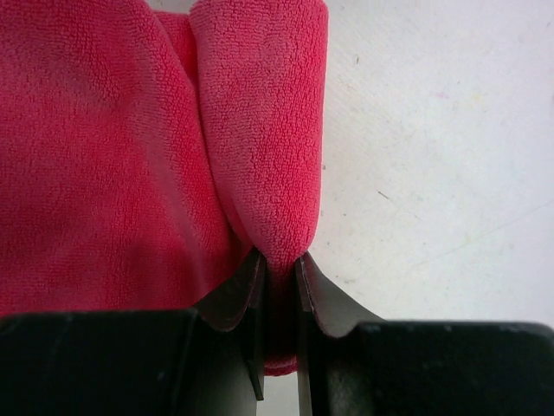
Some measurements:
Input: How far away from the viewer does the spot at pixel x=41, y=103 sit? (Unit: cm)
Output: 12.4 centimeters.
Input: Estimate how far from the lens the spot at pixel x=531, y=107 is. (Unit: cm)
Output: 27.8 centimeters.
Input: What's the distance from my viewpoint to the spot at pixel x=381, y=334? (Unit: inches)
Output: 1.3 inches.
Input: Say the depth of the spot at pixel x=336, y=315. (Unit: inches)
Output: 3.0 inches.
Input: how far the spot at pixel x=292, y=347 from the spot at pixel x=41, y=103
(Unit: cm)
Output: 12.8 centimeters.
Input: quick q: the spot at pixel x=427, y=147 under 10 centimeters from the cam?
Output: No.
